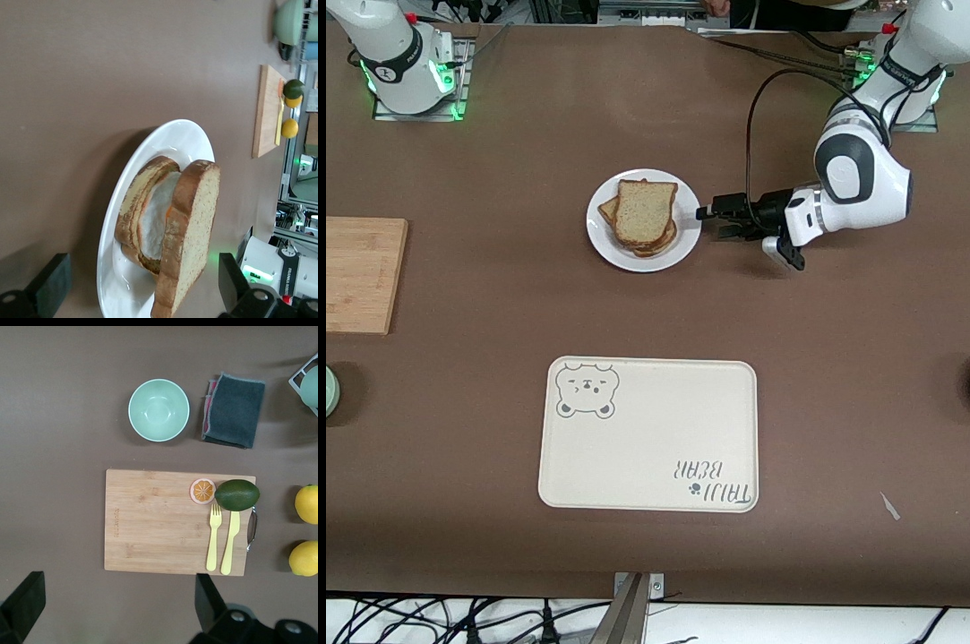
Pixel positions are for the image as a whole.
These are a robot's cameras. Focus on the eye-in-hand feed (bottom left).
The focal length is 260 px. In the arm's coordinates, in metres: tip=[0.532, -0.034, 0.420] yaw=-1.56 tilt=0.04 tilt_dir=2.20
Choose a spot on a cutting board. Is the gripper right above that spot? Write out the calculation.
Cutting board: at (158, 521)
Where the gripper would land: (138, 487)
Gap right in the image ≈ 0.046 m
Gap up in the image ≈ -0.079 m
Image right, in the arm's axes = (cos(yaw), sin(yaw)) = (cos(-1.56), sin(-1.56)) = (0.011, -1.000)
Image up, in the arm's axes = (-sin(yaw), cos(yaw)) = (1.000, 0.011)
Move = gap right * image right + gap up * image up = 0.046 * (0.011, -1.000) + (-0.079) * (1.000, 0.011) = (-0.078, -0.047) m
Target = tip + move = (0.532, -0.034) + (-0.078, -0.047) = (0.454, -0.081) m
Length of the move = sqrt((-0.078)^2 + (-0.047)^2) = 0.091 m
Lined up (within 0.02 m)? 0.091 >= 0.02, so no
